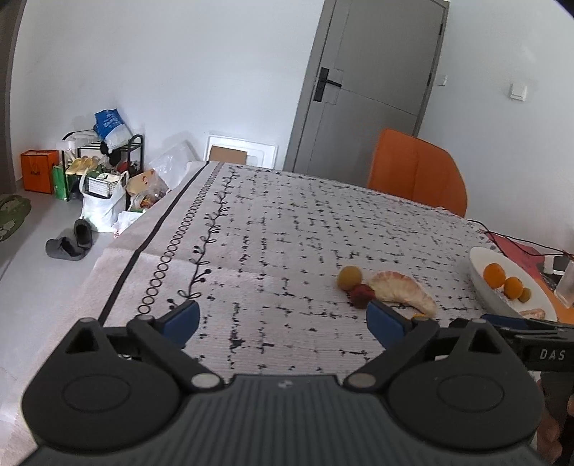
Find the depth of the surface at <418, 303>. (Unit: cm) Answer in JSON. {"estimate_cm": 26.0}
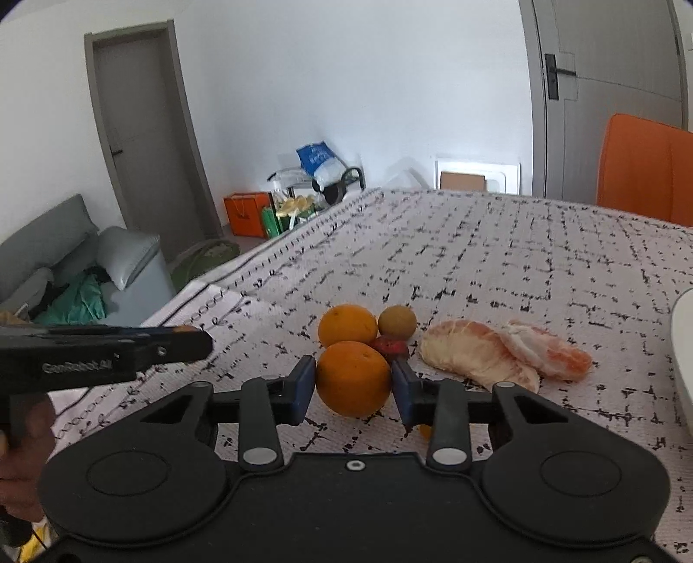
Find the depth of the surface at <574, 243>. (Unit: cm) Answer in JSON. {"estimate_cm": 29.7}
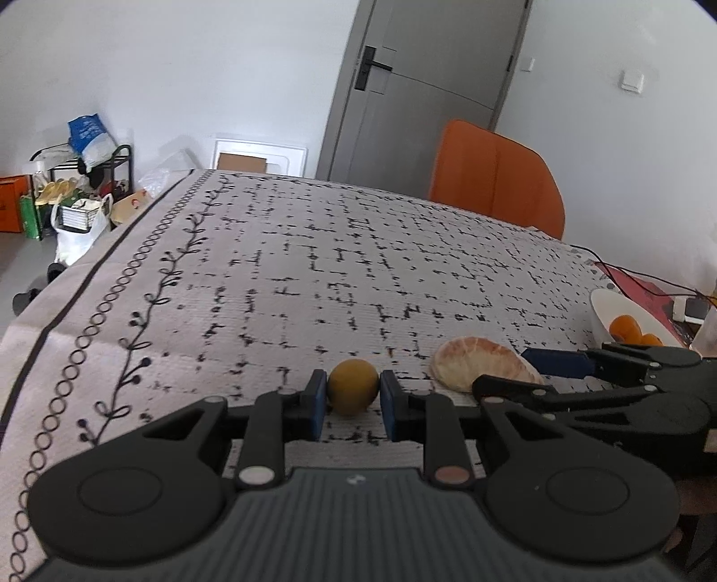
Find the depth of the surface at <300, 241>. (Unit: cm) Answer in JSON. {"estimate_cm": 29.1}
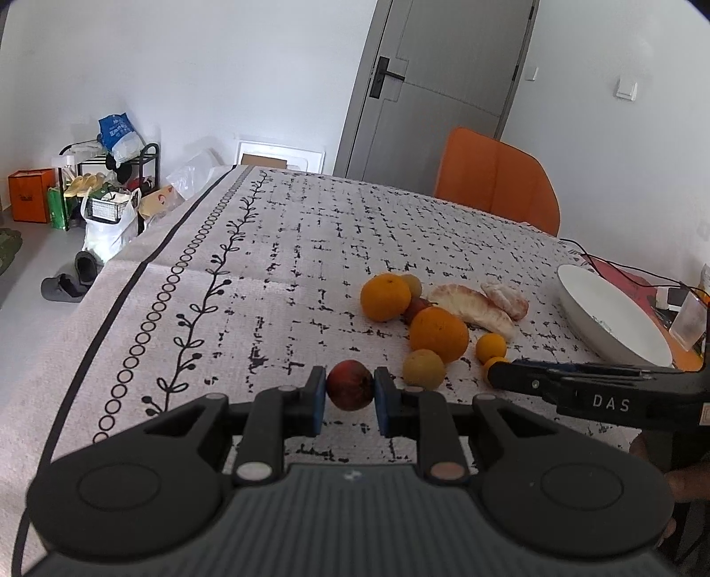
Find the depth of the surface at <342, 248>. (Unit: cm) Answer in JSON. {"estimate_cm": 32.2}
